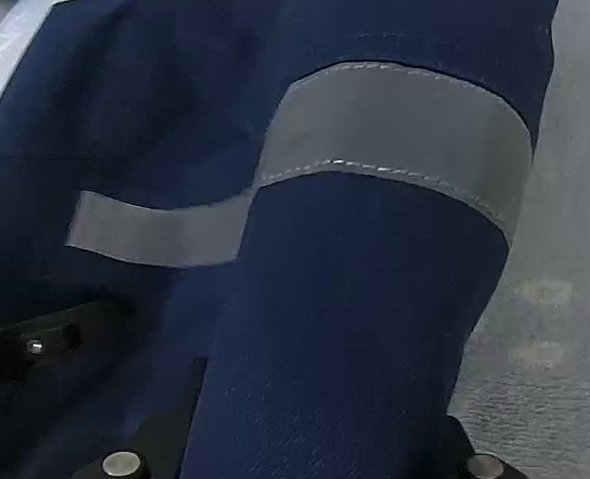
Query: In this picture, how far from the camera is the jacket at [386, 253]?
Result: 3 inches
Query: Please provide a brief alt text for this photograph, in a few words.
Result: Navy blue garment with grey bands
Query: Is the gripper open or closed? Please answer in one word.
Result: Open
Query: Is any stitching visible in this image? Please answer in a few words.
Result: Yes, stitching is visible.
